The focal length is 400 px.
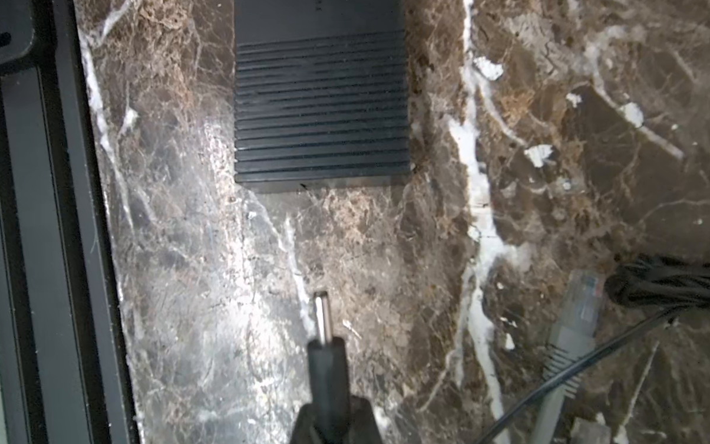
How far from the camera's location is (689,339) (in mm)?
160

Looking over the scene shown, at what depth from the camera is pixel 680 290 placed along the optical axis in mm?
149

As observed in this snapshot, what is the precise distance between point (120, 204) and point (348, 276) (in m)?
0.11

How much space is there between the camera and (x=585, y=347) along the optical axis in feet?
0.53

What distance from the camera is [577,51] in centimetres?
16.4

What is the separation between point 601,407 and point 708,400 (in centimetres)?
3.8

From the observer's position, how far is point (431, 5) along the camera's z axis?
16.8cm

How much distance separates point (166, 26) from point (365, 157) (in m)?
0.12

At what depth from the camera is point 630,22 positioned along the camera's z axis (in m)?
0.16

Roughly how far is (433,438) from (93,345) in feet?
0.50

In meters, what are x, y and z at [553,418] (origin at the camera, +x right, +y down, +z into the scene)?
(0.076, 0.070, 0.162)

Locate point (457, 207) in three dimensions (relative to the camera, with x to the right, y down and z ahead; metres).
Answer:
(0.042, -0.006, 0.166)

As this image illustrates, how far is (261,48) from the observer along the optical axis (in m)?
0.15

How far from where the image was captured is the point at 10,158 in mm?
178

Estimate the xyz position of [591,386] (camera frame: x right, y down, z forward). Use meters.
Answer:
(0.091, 0.059, 0.162)

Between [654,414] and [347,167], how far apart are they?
145 mm

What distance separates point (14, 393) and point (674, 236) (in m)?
0.28

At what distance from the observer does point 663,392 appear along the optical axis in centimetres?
16.0
